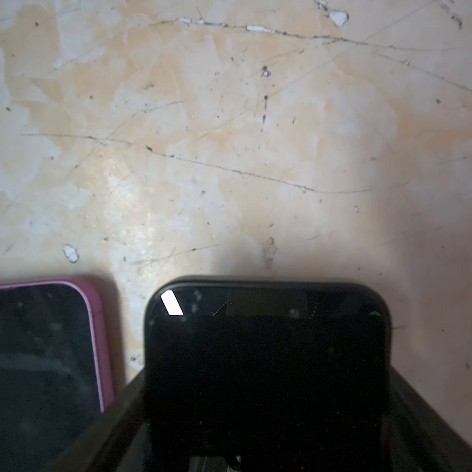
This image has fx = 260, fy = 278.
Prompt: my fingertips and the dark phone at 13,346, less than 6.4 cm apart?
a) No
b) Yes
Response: a)

